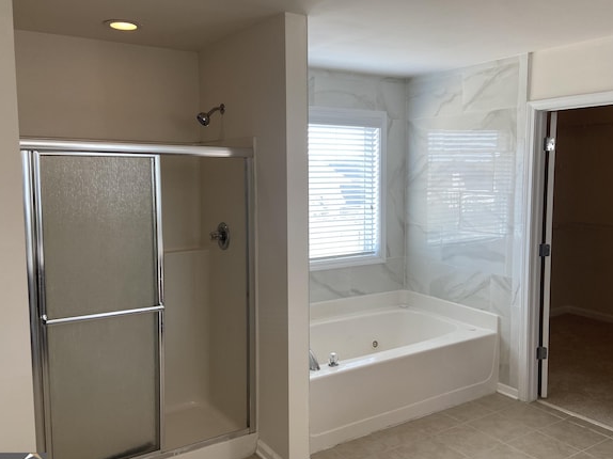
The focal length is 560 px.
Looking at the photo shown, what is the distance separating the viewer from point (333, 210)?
4.23 metres

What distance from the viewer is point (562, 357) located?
4686mm

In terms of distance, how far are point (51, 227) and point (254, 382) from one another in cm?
135

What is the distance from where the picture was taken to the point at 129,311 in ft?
8.88

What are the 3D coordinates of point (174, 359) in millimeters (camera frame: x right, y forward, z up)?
(-835, 3580, -821)

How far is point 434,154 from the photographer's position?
14.1 feet

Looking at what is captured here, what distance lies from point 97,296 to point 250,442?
1.19 metres

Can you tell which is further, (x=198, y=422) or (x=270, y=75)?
(x=198, y=422)

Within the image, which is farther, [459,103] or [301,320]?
[459,103]

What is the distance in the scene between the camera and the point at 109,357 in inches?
106

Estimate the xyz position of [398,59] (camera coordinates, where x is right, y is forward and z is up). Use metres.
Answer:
(0.61, 3.69, 1.12)

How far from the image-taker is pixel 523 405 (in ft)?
12.2

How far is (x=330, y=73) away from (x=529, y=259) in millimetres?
1895

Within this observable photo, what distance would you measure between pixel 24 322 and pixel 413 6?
2.11 m

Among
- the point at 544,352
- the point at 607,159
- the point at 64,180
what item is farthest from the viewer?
the point at 607,159

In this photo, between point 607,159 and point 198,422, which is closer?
point 198,422

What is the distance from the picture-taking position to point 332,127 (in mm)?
4149

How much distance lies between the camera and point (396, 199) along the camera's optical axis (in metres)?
4.56

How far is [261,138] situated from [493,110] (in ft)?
5.91

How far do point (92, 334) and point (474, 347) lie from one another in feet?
8.00

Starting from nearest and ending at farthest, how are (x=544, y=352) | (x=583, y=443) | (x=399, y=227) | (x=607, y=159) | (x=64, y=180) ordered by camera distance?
(x=64, y=180), (x=583, y=443), (x=544, y=352), (x=399, y=227), (x=607, y=159)

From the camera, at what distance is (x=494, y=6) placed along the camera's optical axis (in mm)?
2524

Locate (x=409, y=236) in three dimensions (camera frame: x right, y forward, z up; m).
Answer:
(0.84, 4.58, -0.06)
